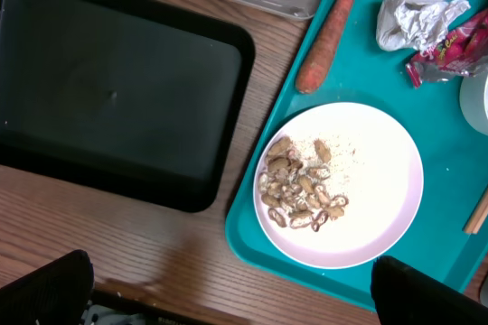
The z-distance from the camera to the red crinkled snack wrapper is 291 mm.
To reach the black tray located at [97, 84], the hand has to go left.
Along the tool axis, the plate located at [375, 166] sits beyond the tool tip by 223 mm.
The forward distance from the fingertips along the approach axis to the black tray located at [97, 84] is 240 mm.
The left-right offset of the plate located at [375, 166] with respect to the end effector is 160 mm to the right.
Taken left-right from the claw, the red crinkled snack wrapper is located 231 mm to the right.
